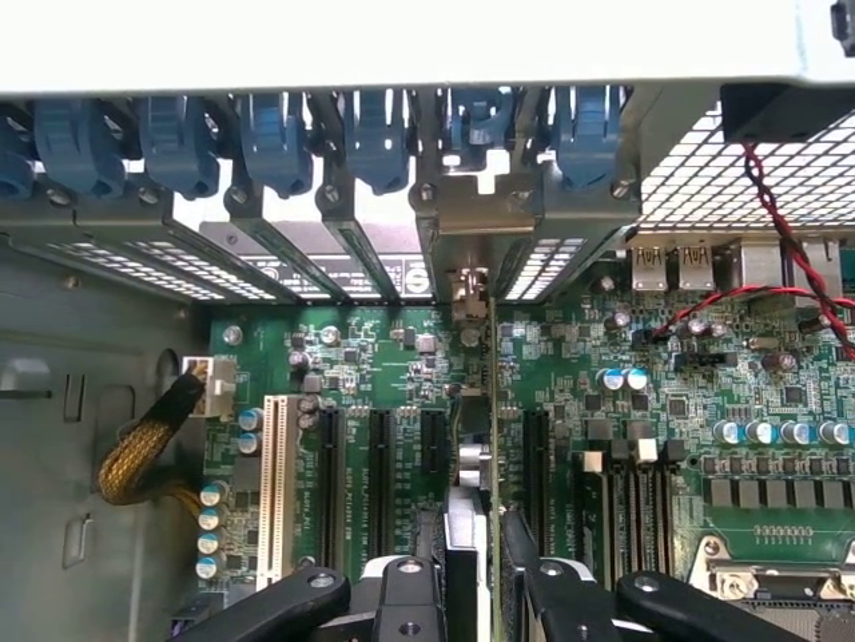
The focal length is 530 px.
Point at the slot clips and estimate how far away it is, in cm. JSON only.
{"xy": [274, 133], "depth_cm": 9.9}
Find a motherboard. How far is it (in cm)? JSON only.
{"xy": [748, 388], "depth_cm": 21.0}
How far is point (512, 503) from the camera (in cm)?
20.8
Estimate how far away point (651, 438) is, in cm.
20.7
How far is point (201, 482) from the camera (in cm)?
21.6
